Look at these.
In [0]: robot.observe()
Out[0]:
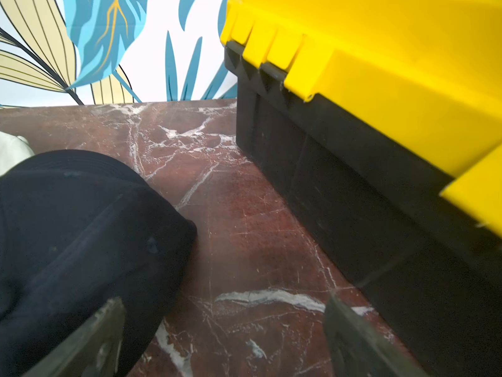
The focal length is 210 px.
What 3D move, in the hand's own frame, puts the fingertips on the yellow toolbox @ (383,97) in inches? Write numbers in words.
Three inches right, three inches up, two inches forward

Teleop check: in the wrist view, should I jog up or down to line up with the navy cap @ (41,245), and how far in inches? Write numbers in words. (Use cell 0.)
One inch up

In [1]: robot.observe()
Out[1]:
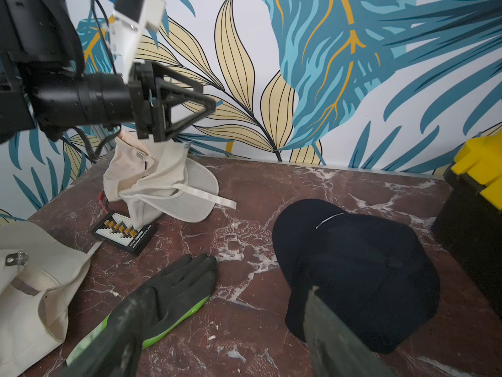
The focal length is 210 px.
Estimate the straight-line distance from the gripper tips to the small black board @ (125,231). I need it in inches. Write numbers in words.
Seventeen inches

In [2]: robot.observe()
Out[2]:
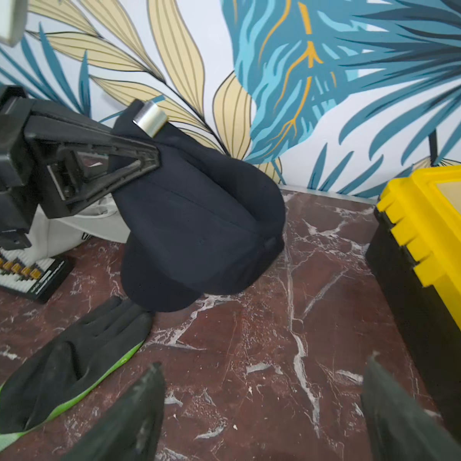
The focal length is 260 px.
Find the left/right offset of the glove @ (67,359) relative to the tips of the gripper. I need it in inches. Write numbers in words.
Ten inches left

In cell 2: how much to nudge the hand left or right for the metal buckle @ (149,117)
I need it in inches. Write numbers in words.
Three inches left

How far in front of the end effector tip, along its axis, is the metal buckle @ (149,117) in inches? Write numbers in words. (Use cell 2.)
Six inches

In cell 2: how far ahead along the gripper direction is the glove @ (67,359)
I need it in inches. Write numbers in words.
Six inches

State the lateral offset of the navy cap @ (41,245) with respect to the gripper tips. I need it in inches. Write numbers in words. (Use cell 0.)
Three inches left

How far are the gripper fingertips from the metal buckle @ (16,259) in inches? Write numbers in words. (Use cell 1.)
Sixteen inches

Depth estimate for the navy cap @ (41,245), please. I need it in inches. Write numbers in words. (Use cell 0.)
Four inches

